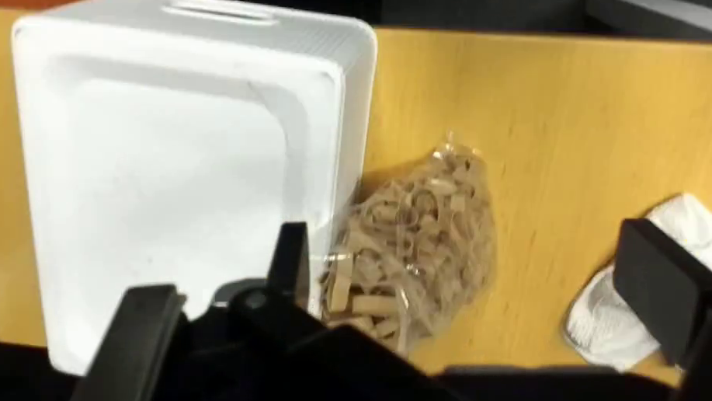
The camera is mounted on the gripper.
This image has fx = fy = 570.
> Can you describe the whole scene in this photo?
A wooden surface is seen from above, holding a large white plastic container, a clear bag full of tan bands or strips, and a bundled white item at the right. Black gripper parts reach in along the lower and right edges of the view.
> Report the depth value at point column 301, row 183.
around 18.5 inches
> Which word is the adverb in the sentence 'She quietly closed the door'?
Quietly
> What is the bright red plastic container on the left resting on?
It's white, and it's on a wooden surface.
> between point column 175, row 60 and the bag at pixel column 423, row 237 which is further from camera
the bag at pixel column 423, row 237
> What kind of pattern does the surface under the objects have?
It has a light, yellowish wood-grain look.
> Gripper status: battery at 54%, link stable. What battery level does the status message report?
The message reports a battery level of 54%.
